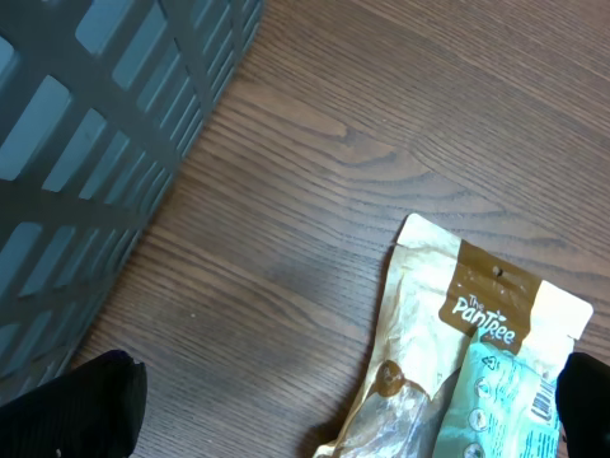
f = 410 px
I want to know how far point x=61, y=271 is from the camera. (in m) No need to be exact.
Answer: 0.18m.
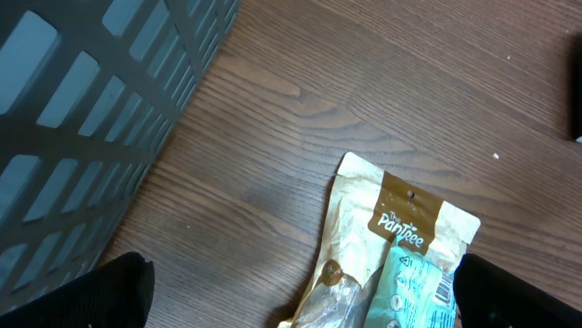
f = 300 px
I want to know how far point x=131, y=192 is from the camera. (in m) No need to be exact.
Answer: 0.25m.
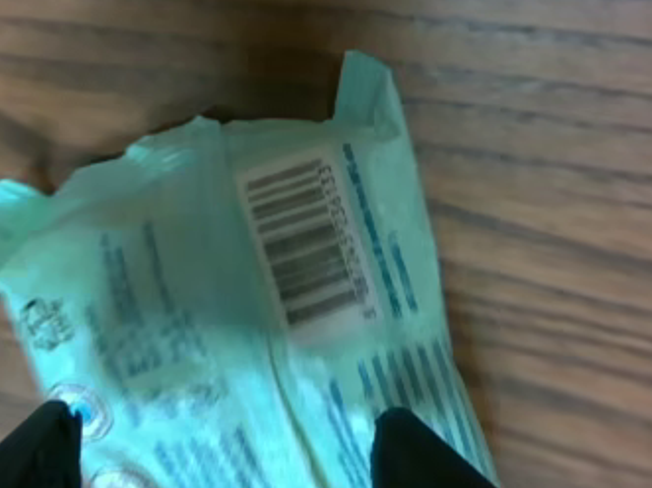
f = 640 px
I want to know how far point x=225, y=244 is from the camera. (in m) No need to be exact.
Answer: 0.11m.
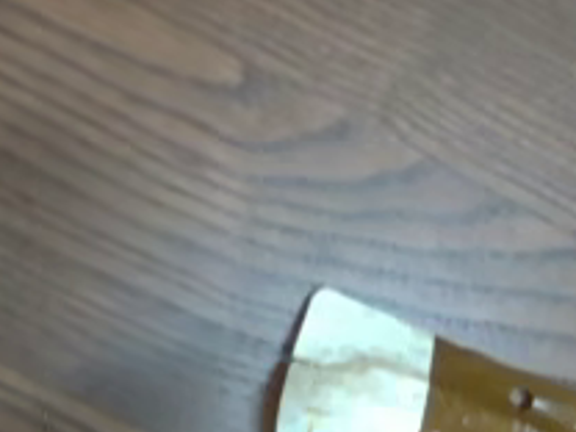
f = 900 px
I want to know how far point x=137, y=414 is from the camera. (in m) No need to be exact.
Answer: 0.28m.
